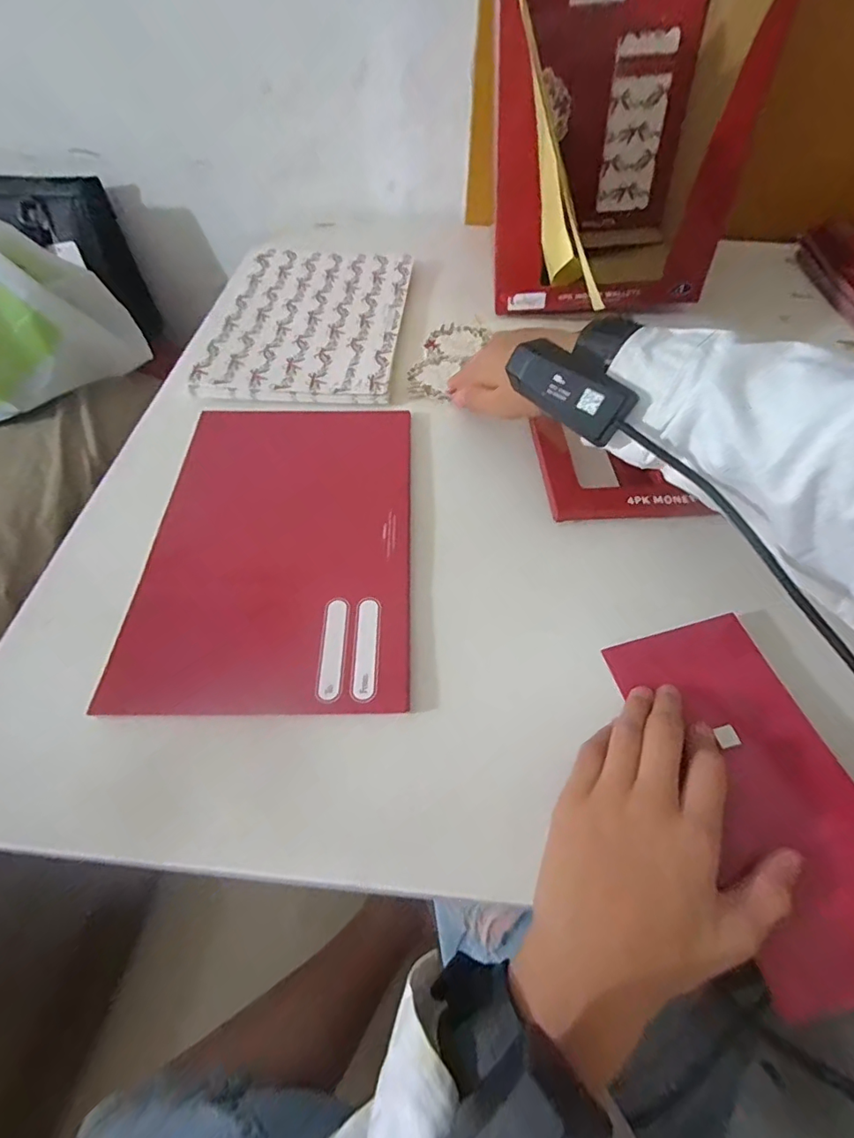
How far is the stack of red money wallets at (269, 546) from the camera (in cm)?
35.8
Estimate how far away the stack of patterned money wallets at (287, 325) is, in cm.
51.3
